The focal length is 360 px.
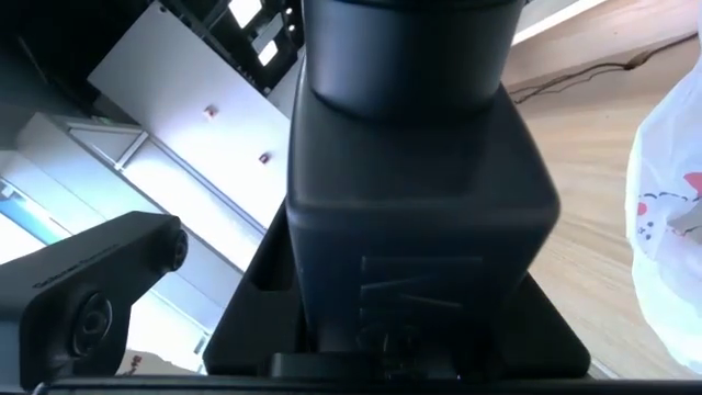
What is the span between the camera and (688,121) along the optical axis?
0.257 m

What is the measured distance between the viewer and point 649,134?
0.257 metres
